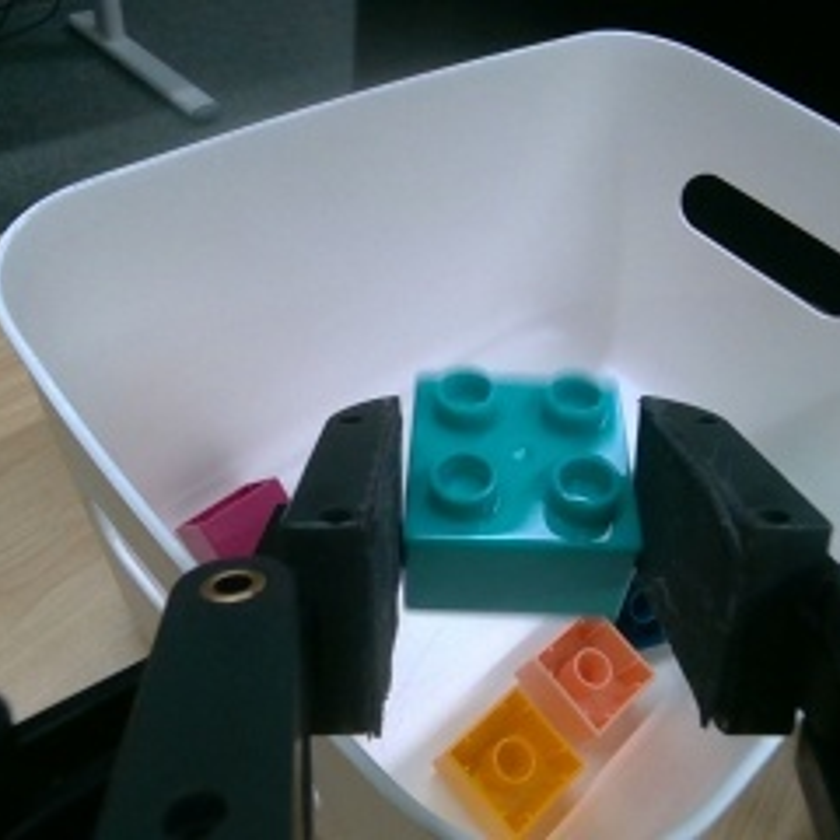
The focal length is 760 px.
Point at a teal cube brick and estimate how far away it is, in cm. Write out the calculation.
Pixel: (519, 505)
Opposite edges: (517, 609), (530, 378)
Apparent size = sqrt((530 - 517)**2 + (609 - 378)**2) = 231 px
Physical size ~ 3.0 cm
Depth = focal length * physical size / apparent size = 760 * 3.0 / 231 = 9.9 cm
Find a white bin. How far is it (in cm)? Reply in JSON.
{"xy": [432, 225], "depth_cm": 28.3}
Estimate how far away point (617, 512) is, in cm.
9.0
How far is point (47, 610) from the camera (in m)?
0.26
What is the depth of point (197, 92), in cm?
161.4
